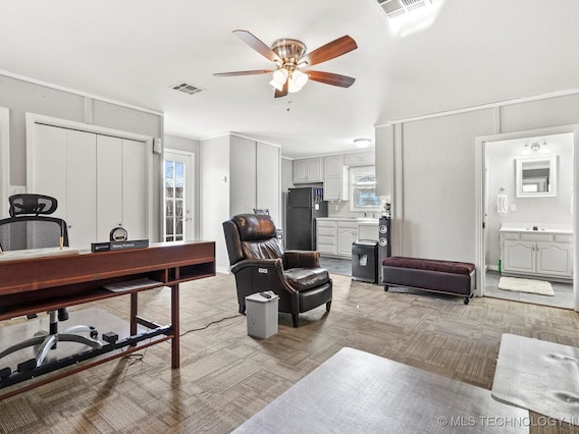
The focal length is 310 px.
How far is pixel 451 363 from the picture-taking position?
2.29 meters

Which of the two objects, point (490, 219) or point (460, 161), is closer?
point (460, 161)

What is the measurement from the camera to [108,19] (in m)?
2.32

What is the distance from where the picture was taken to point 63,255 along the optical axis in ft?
5.38

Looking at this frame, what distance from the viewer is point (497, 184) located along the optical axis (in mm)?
5582

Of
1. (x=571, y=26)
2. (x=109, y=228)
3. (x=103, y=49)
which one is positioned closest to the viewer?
(x=571, y=26)

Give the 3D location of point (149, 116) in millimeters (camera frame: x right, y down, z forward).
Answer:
(-1982, -1423, 4483)

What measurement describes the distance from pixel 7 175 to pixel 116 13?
87.4 inches

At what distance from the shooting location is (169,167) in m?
5.81

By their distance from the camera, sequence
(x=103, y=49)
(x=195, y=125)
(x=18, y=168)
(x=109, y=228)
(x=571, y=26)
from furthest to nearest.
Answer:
1. (x=195, y=125)
2. (x=109, y=228)
3. (x=18, y=168)
4. (x=103, y=49)
5. (x=571, y=26)

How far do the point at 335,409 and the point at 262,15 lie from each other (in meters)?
2.53

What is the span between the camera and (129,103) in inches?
164

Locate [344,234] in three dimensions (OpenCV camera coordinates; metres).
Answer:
(1.27, 0.42, 7.22)

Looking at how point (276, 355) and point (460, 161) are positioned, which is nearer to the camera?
point (276, 355)

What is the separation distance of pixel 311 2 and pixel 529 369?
9.13 ft

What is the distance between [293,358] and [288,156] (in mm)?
6179

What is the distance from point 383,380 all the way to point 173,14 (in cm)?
284

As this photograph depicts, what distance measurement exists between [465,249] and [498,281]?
1.24m

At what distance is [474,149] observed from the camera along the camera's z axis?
407 centimetres

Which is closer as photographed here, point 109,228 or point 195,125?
point 109,228

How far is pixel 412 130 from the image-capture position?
180 inches

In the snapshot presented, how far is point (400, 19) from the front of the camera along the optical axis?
222cm

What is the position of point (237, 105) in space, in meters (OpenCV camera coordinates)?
(-0.69, -1.48, 4.15)
